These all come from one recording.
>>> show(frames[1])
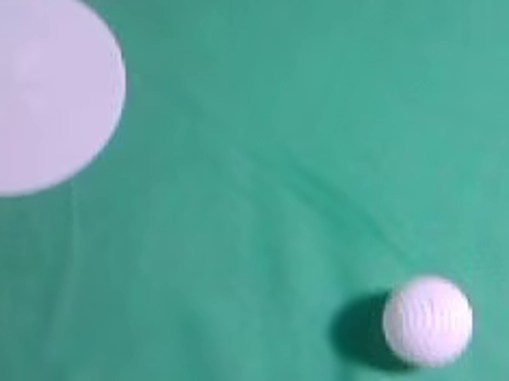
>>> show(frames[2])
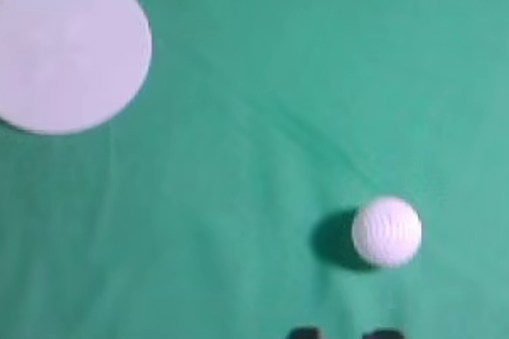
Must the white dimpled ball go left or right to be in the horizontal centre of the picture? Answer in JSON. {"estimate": "left"}
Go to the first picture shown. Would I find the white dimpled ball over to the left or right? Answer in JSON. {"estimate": "right"}
